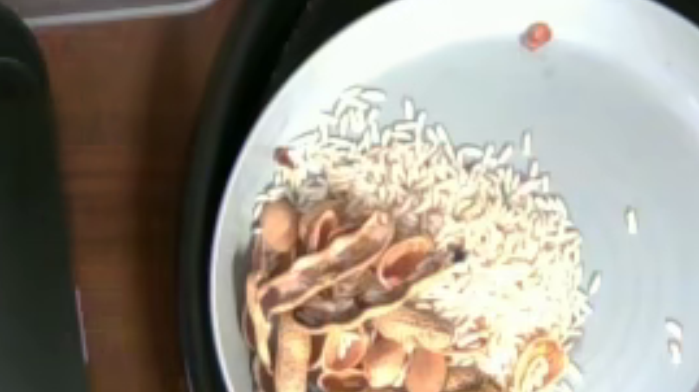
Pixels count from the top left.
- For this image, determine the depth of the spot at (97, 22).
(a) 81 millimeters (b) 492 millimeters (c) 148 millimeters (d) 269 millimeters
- (d) 269 millimeters
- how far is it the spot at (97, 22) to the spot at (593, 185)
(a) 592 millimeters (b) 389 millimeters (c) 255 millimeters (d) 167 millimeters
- (d) 167 millimeters
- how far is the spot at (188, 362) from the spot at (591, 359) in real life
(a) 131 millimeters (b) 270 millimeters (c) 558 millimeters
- (a) 131 millimeters
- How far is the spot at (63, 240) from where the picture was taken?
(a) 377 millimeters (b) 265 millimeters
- (b) 265 millimeters
